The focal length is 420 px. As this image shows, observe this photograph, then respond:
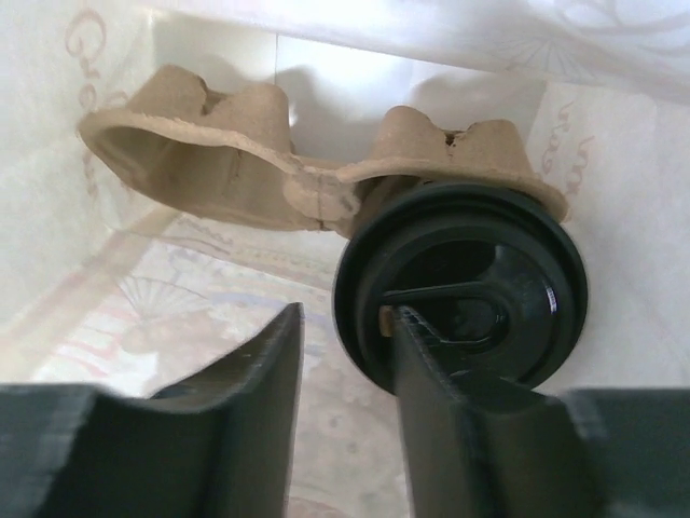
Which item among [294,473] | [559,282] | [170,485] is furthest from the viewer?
[294,473]

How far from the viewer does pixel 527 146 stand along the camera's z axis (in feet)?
0.754

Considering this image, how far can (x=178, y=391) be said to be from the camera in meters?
0.073

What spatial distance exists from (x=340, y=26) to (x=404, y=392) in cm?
17.9

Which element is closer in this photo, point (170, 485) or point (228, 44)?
point (170, 485)

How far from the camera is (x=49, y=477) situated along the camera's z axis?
1.22 inches

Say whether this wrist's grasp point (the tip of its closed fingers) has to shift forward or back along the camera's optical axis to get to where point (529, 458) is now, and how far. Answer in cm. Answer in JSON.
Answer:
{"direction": "back", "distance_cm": 10.5}

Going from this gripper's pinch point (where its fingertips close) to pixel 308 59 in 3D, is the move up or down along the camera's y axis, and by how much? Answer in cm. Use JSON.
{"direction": "up", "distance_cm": 12.2}

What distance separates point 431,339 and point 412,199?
0.055 meters

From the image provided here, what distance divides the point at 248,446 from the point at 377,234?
87 millimetres

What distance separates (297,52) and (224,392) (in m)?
0.195

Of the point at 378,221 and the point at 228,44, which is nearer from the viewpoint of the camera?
the point at 378,221

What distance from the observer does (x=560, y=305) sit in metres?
0.143

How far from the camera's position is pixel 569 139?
0.737 ft

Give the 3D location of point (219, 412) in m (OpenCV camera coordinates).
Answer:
(-0.018, 0.021, 0.058)

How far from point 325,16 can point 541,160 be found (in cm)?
13.7

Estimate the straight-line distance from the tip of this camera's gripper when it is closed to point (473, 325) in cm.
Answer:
4.6

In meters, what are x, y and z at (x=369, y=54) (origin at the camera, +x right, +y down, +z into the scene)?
(0.010, -0.106, 0.214)

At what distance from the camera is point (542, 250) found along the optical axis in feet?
0.449

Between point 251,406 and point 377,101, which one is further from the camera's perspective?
point 377,101

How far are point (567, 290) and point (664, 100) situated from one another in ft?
0.474

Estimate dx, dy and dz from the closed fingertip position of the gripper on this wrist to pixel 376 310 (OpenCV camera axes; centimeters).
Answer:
(1.1, 0.0, 0.2)

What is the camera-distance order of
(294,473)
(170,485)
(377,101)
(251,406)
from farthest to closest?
(377,101), (294,473), (251,406), (170,485)

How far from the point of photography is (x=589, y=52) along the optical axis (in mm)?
205

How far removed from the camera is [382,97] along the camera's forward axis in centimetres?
22.4

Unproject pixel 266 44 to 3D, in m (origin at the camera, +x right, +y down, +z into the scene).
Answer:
(-0.043, -0.112, 0.216)

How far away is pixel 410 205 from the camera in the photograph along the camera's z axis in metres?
0.143
